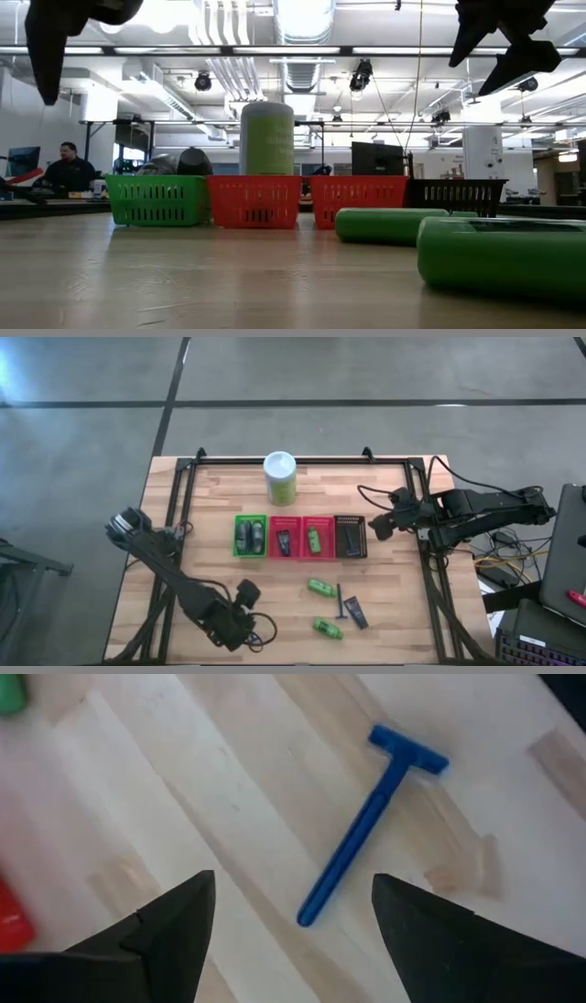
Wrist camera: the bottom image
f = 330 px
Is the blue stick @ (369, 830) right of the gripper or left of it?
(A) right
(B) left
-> A
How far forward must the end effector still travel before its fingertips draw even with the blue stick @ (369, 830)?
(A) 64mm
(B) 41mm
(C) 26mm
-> A
